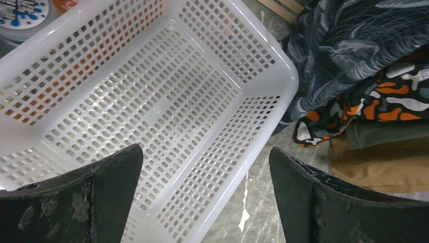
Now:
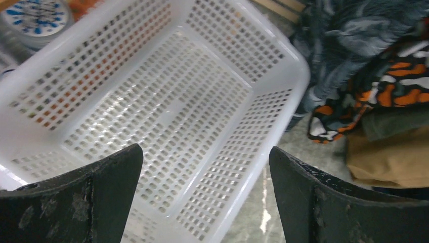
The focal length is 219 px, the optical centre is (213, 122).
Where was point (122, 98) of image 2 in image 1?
[107, 94]
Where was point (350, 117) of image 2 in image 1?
[336, 127]
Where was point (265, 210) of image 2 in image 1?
[244, 210]
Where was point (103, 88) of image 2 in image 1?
[88, 83]
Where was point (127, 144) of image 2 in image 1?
[111, 141]
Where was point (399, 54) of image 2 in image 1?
[387, 74]
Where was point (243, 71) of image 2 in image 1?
[233, 71]
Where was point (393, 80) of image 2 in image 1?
[379, 96]
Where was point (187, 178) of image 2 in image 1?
[170, 178]
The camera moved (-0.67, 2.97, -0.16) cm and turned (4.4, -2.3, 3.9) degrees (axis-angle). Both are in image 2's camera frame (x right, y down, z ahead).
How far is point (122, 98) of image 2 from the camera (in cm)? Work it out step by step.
Match in image 1: (107, 94)
Lens distortion: small
Corrected for the turn = (107, 94) rotated by (-4.4, 2.3, -3.9) degrees = (117, 118)
Shift in y = 118 - 98 = 20 px
Pixels from centre = 118 - 122 = -4 px
Depth = (focal length * move down - pixels from centre * move ahead) / shift = (219 * 2.97 - (-4) * (-0.16)) / 20 = (650.43 - 0.64) / 20 = 649.79 / 20 = 32.5 cm
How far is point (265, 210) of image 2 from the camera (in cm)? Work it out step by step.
Match in image 1: (244, 210)
Lens distortion: small
Corrected for the turn = (244, 210) rotated by (-4.4, 2.3, -3.9) degrees = (261, 228)
Shift in y = 228 - 210 = 18 px
Pixels from centre = 228 - 122 = 106 px
Depth = (focal length * move down - pixels from centre * move ahead) / shift = (219 * 2.97 - 106 * (-0.16)) / 18 = (650.43 - (-16.96)) / 18 = 667.39 / 18 = 37.1 cm
